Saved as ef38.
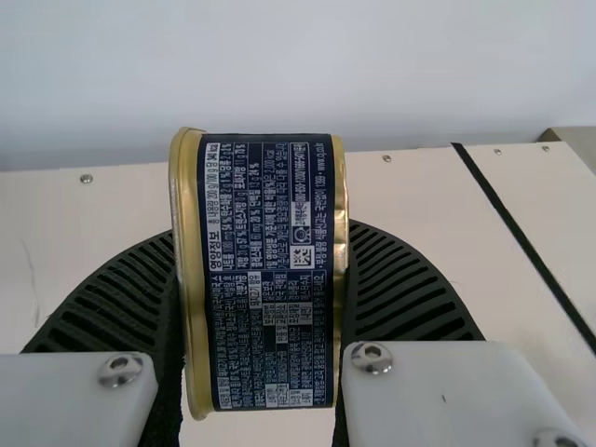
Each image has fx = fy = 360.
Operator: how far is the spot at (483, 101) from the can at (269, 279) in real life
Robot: 70.8 centimetres
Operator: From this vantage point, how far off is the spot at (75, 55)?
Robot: 40.4 centimetres
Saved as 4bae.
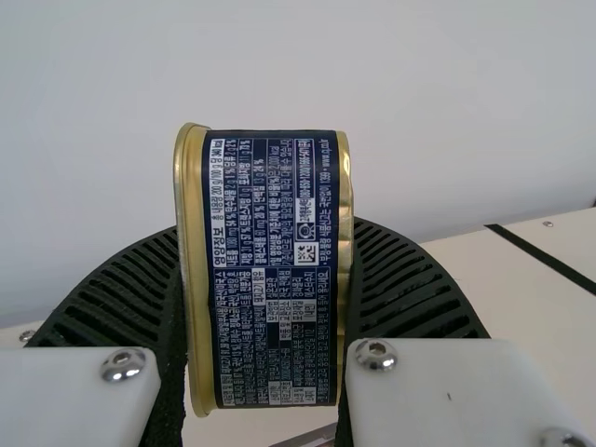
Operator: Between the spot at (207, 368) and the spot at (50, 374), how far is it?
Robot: 4.7 centimetres
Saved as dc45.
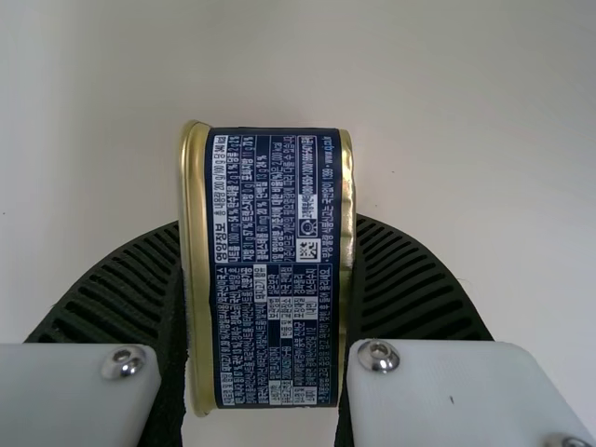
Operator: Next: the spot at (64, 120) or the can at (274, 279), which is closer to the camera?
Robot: the can at (274, 279)
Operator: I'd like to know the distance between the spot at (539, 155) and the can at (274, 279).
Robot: 14.2 centimetres
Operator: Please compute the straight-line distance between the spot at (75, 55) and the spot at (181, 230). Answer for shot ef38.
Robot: 42.1 centimetres
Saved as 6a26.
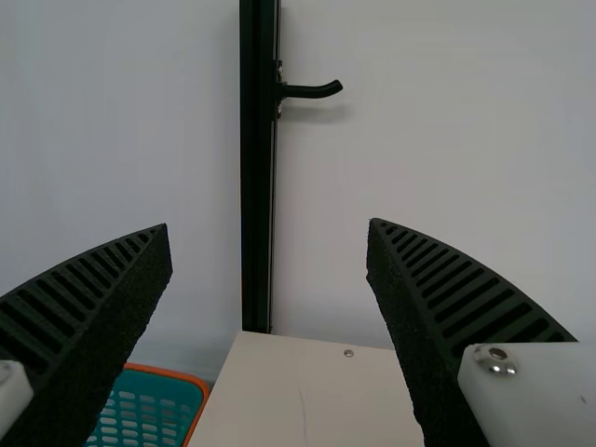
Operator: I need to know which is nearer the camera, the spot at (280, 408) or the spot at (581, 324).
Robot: the spot at (280, 408)
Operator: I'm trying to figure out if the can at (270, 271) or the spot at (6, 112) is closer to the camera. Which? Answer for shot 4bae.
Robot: the can at (270, 271)
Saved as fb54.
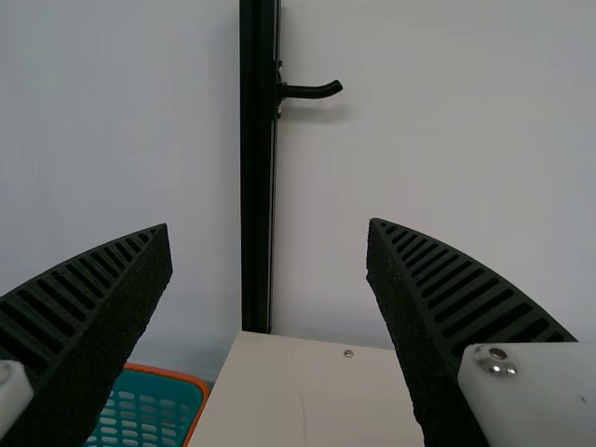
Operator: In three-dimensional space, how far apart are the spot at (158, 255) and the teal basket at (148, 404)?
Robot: 53.8 centimetres
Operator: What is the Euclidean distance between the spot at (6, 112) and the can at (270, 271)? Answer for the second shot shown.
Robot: 36.5 centimetres
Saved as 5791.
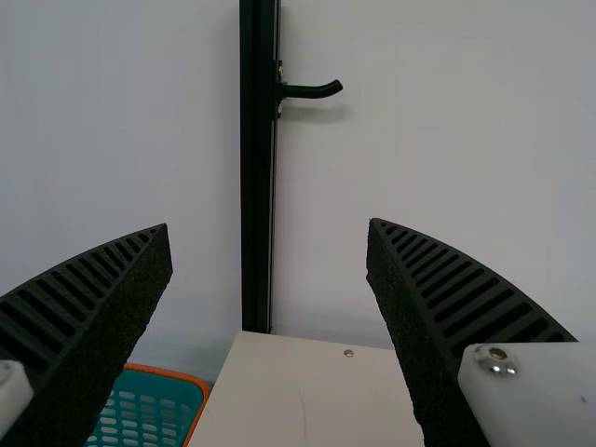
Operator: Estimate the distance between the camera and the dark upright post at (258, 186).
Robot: 47.9 centimetres
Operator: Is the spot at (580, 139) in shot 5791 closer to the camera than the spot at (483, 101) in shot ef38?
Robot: yes
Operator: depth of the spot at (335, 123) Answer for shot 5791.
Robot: 49.3 centimetres
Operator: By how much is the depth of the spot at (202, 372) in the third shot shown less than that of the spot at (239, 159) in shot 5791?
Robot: 41.3 centimetres
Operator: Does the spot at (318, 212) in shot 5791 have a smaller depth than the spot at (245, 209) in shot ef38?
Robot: no
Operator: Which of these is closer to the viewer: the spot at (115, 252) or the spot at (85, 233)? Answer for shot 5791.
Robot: the spot at (115, 252)
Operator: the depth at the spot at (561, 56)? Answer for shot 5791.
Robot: 43.5 centimetres
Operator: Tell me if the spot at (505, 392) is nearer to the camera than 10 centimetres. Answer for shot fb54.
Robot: yes
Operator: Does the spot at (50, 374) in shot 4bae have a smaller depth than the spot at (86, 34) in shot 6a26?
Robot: yes
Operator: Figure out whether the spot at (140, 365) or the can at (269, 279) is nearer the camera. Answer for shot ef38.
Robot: the spot at (140, 365)
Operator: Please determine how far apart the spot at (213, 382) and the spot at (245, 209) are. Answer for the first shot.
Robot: 5.1 centimetres
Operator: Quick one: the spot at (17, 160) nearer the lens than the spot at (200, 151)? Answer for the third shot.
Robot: no
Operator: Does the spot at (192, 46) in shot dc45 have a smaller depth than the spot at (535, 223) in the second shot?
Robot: yes
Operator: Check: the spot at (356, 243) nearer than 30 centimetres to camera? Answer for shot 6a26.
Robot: no
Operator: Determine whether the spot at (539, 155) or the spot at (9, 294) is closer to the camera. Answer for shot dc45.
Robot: the spot at (539, 155)
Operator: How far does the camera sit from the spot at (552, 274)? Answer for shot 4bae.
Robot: 44.8 centimetres
